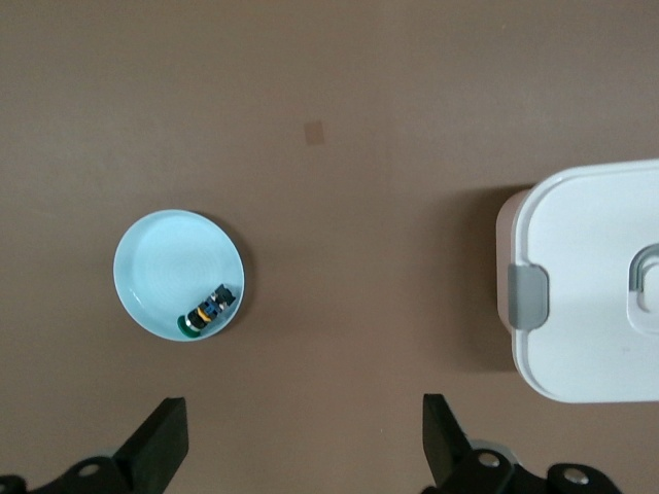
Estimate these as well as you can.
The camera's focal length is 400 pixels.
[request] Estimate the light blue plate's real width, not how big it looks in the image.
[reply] Around 18.4 cm across.
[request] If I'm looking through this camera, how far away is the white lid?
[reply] I'd estimate 36.7 cm.
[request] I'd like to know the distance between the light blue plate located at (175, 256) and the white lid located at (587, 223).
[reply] 49.9 cm or so.
